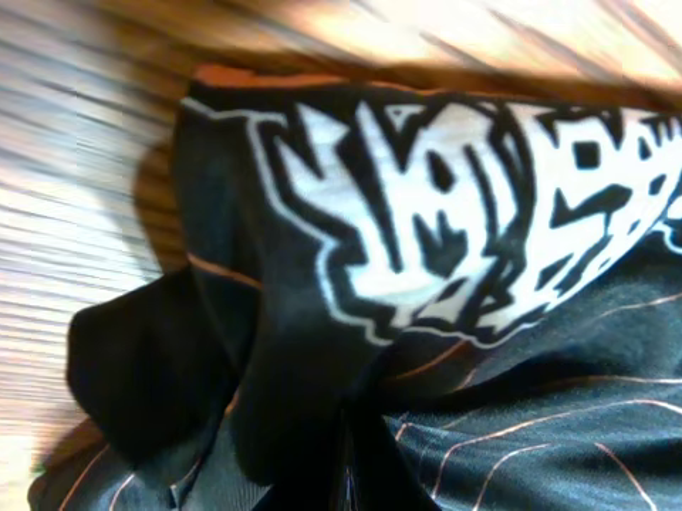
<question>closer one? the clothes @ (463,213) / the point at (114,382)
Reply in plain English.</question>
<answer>Of the point at (114,382) and the clothes @ (463,213), the one nearer the lens is the clothes @ (463,213).</answer>
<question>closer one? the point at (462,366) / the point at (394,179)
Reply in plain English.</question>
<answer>Of the point at (394,179) and the point at (462,366), the one nearer the lens is the point at (394,179).</answer>
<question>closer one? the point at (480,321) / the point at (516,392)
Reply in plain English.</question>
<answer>Of the point at (516,392) and the point at (480,321), the one nearer the lens is the point at (480,321).</answer>
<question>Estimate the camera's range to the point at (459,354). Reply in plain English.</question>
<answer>From where the picture was taken, the point at (459,354) is about 8.5 centimeters away.</answer>
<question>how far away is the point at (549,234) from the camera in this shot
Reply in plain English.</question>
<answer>The photo places the point at (549,234) at a depth of 6.7 centimeters.</answer>
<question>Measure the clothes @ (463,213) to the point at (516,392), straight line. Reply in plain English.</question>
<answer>Taking depth into account, the clothes @ (463,213) and the point at (516,392) are 5.6 centimeters apart.</answer>
